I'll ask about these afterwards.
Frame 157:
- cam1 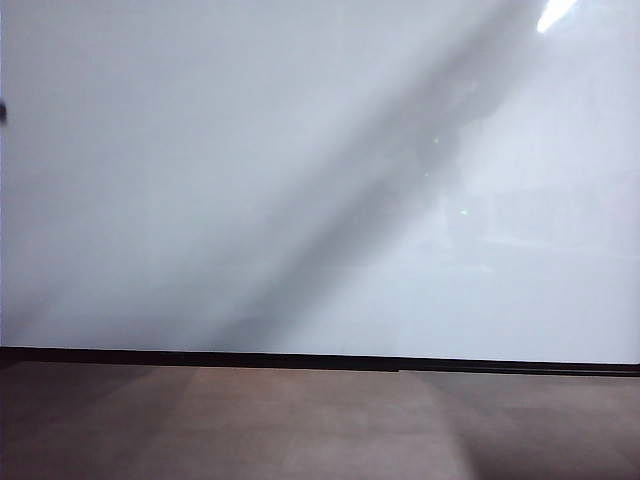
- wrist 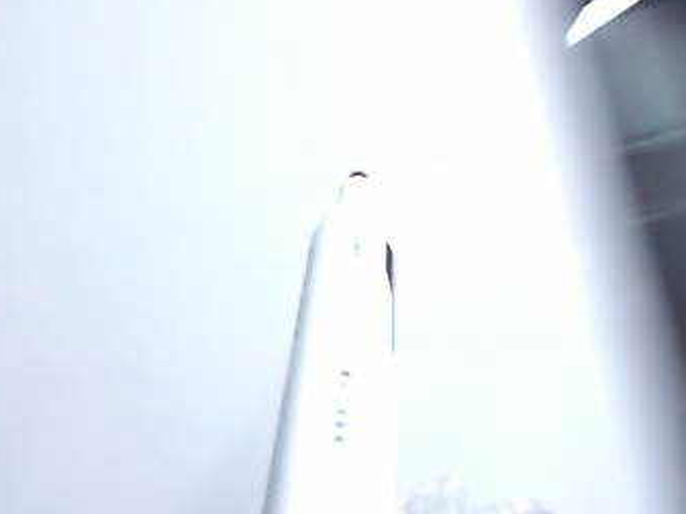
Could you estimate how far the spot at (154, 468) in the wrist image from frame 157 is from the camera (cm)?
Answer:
It's 33.1 cm away.
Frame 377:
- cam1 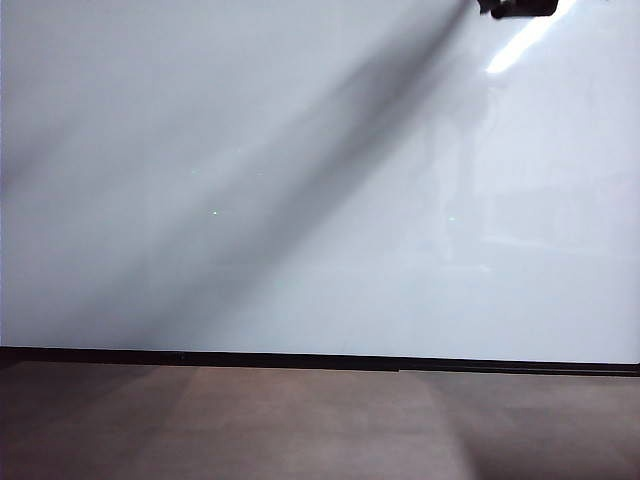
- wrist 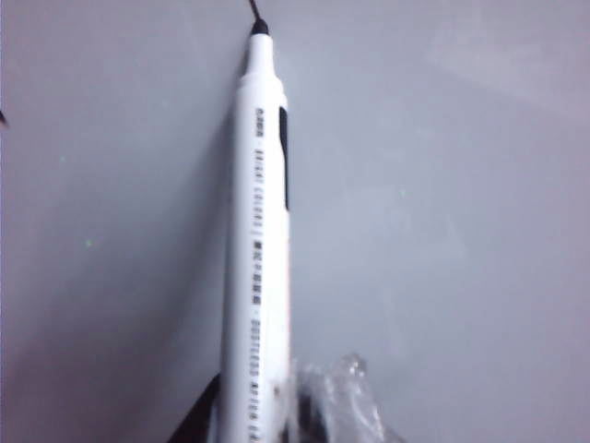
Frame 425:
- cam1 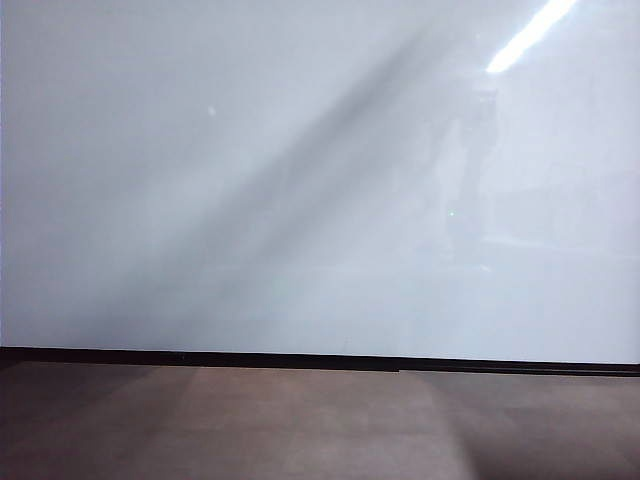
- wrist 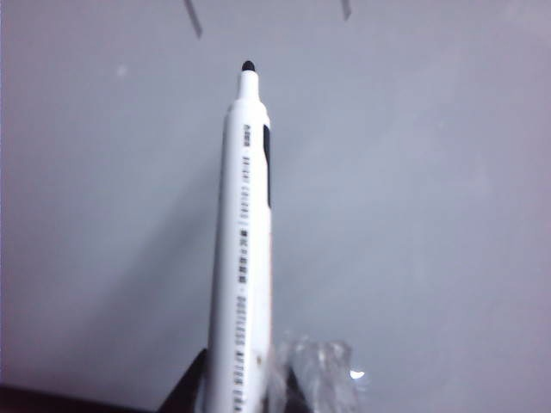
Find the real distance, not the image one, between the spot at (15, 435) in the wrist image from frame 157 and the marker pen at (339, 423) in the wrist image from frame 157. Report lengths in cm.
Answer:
My estimate is 25.2 cm.
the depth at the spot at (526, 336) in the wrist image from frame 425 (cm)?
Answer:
31.5 cm or so.
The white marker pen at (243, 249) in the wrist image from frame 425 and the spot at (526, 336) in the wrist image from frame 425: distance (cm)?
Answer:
Around 31.5 cm.
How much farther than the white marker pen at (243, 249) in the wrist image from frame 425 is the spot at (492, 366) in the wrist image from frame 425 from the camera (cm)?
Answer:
It's 24.3 cm farther away.
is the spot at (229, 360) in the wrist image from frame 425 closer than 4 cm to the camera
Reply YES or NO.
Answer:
NO.
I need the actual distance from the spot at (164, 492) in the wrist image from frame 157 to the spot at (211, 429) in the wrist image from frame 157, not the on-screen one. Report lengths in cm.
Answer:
2.7 cm
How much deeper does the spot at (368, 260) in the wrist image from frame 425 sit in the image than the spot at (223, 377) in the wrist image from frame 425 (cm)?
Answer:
I'd say 23.1 cm.
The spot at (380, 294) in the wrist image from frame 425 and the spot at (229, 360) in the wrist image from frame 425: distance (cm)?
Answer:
My estimate is 26.7 cm.
